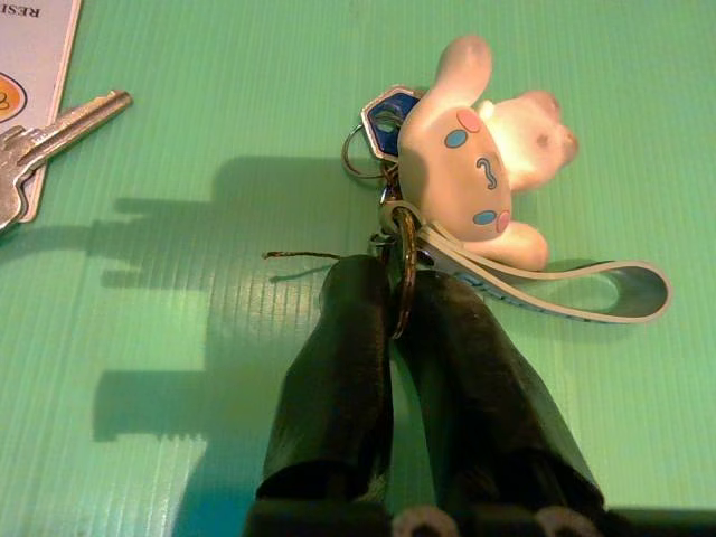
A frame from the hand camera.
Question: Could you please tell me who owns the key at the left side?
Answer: I'm afraid I can't tell from the photo who owns that key.

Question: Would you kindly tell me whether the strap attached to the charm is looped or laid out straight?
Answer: It is looped.

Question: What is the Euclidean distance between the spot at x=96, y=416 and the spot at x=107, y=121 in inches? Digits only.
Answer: 3.2

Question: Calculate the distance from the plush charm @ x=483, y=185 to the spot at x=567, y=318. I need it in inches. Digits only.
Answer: 1.8

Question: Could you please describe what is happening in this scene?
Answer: Two dark gripper fingers are reaching down to a metal ring attached to a white character charm with blue eyes, pink cheeks and a strap. The items are on a green, finely ridged surface, and the gripper casts a shadow to the left. A silver-coloured key and part of a pale card are at the left edge.

